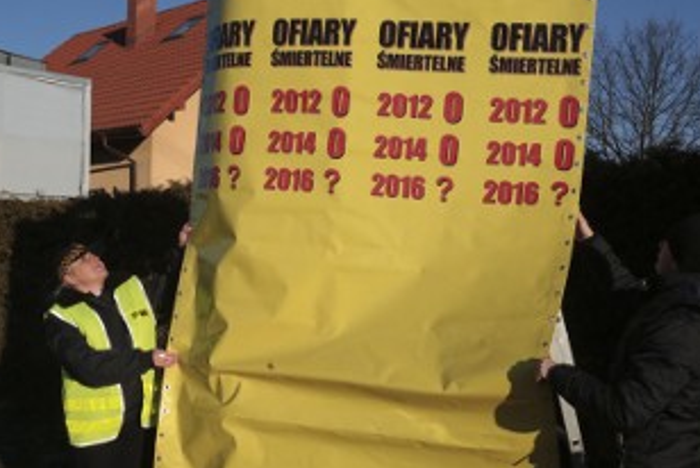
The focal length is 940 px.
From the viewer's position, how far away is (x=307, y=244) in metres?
2.97

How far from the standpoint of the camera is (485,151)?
2888 mm

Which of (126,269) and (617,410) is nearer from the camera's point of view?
(617,410)

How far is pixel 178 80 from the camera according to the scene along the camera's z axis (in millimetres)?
19919

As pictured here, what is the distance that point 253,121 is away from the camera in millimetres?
3049

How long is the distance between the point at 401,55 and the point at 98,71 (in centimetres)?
2241

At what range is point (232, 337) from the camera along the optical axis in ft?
9.97

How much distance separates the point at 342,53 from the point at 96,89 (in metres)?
20.6

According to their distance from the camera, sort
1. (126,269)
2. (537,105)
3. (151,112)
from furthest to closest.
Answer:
(151,112) > (126,269) > (537,105)

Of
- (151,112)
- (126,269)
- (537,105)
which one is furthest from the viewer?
(151,112)

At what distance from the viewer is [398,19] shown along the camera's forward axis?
2.94 meters

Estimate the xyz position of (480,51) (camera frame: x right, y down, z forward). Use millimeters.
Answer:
(399, -557, 2891)

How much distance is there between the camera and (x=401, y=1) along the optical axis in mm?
2938

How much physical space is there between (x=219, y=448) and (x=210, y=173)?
3.02 feet

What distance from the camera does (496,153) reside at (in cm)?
288

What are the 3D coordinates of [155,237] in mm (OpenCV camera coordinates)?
(-1695, 33, 8179)

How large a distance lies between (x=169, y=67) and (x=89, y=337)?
58.6 feet

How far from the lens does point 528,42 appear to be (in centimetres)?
286

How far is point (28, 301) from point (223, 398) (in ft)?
23.0

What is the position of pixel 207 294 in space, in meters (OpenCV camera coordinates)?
(-0.47, 0.20, 3.11)

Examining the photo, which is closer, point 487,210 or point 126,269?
point 487,210

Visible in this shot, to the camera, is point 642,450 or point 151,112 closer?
point 642,450

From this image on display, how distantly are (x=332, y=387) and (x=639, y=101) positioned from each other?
29.7 metres
